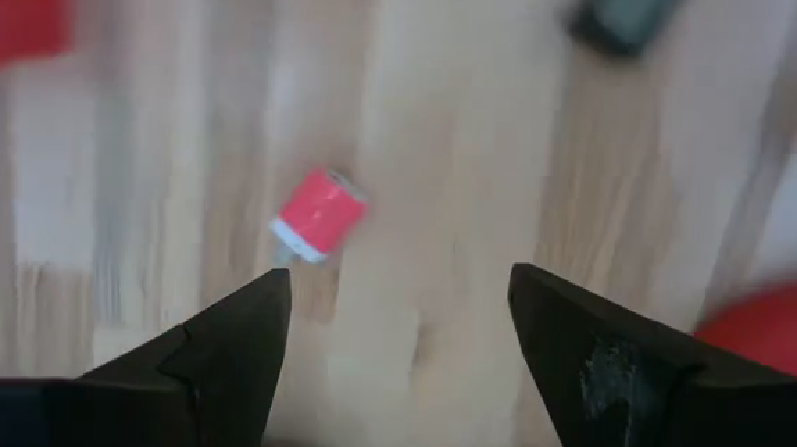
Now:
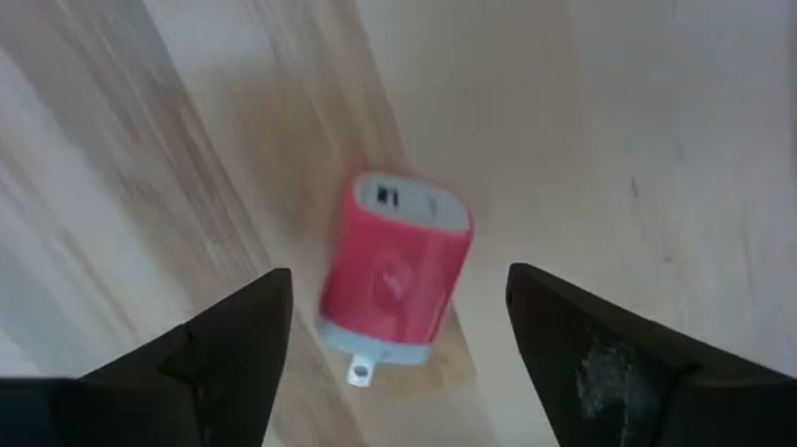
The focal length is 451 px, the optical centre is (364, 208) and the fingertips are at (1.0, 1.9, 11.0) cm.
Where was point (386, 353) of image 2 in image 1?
[298, 245]
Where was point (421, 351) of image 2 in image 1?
[316, 256]
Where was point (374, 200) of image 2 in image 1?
[328, 175]
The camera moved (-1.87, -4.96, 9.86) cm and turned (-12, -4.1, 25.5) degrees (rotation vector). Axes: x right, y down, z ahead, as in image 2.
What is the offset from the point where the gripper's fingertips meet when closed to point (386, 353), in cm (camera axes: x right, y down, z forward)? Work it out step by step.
In image 1: (298, 245)
Lens distortion: small
With the camera's turn undone = (298, 245) rotated by (12, 4.1, -25.5) degrees = (331, 171)
Shift in y = 171 − 353 = -182 px
Pixels from centre = 171 − 208 = -37 px
Depth = (focal length × move down − pixels from centre × move ahead) ÷ shift = (451 × (-4.96) − (-37) × 9.86) ÷ (-182) = (-2236.96 − (-364.82)) ÷ (-182) = -1872.14 ÷ (-182) = 10.3 cm
Right of the camera = (x − centre x) × depth ÷ focal length = (386 − 364) × 10.3 ÷ 451 = 0.5 cm
Down from the camera = (y − centre y) × depth ÷ focal length = (353 − 208) × 10.3 ÷ 451 = 3.3 cm
From the fingertips = (right, down, depth) − fingertips = (0.5, 3.3, 10.3) − (1.0, 1.9, 11.0) = (-0.5, 1.4, -0.7) cm
If I closed now, would that point be between the fingertips? maybe
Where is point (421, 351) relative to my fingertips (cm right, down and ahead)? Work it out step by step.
In image 1: (316, 256)
Lens distortion: small
With the camera's turn undone = (316, 256) rotated by (12, 4.1, -25.5) degrees = (352, 173)
Shift in y = 173 − 351 = -178 px
Pixels from centre = 173 − 208 = -35 px
Depth = (focal length × move down − pixels from centre × move ahead) ÷ shift = (451 × (-4.96) − (-35) × 9.86) ÷ (-178) = (-2236.96 − (-345.1)) ÷ (-178) = -1891.86 ÷ (-178) = 10.6 cm
Right of the camera = (x − centre x) × depth ÷ focal length = (421 − 364) × 10.6 ÷ 451 = 1.3 cm
Down from the camera = (y − centre y) × depth ÷ focal length = (351 − 208) × 10.6 ÷ 451 = 3.4 cm
From the fingertips = (right, down, depth) − fingertips = (1.3, 3.4, 10.6) − (1.0, 1.9, 11.0) = (0.3, 1.5, -0.4) cm
If I closed now, would that point be between the fingertips? maybe
